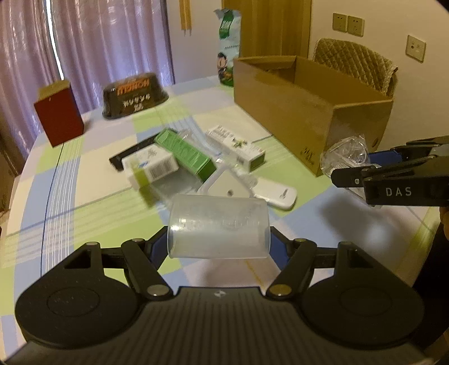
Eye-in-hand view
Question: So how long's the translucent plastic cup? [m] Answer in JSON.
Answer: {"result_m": 0.069}

